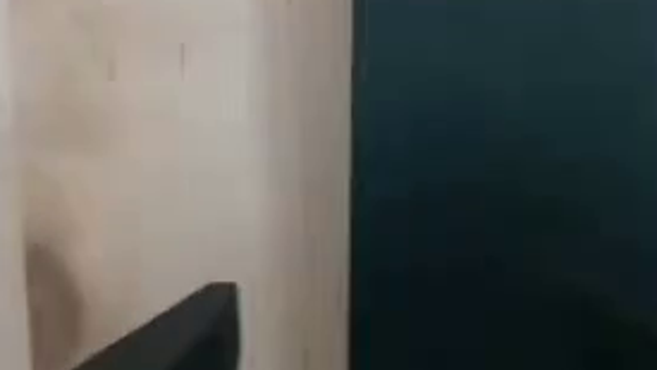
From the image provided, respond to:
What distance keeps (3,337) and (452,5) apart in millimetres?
103

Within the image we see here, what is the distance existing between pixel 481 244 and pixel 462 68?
0.03m

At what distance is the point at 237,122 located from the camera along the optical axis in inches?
5.43

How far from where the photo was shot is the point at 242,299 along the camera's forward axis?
136 mm

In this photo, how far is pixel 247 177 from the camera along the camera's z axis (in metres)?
0.14

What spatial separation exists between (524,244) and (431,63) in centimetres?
3.4

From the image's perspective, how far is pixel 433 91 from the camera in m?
0.13

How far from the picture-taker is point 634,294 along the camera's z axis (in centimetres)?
12.2

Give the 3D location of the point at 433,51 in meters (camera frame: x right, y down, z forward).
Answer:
(0.018, -0.022, 0.129)

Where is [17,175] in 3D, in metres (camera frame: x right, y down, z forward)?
(-0.058, -0.002, 0.144)

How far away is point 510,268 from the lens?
125 mm

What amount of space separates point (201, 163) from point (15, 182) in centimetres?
3.6

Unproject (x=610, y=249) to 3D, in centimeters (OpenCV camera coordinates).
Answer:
(4.5, 1.0, 12.3)

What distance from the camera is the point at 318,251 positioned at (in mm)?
135

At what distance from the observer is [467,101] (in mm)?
128

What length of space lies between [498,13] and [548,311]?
49mm

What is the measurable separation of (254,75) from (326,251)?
0.111 feet

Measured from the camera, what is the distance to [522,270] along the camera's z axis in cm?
12.5
